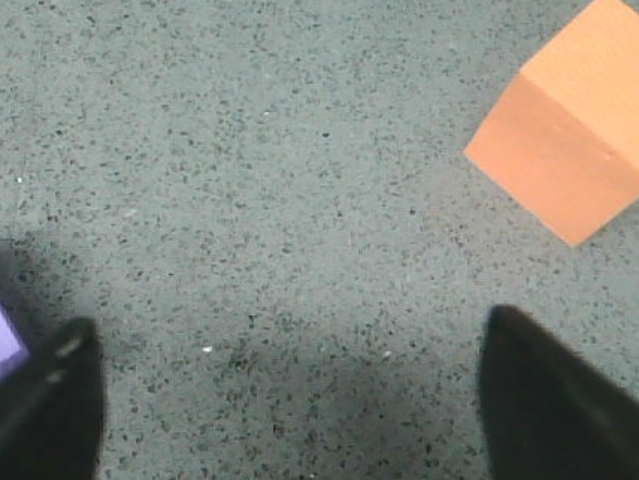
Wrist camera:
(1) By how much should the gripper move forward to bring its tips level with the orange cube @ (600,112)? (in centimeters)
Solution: 15.4 centimeters
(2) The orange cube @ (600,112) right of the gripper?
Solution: Yes
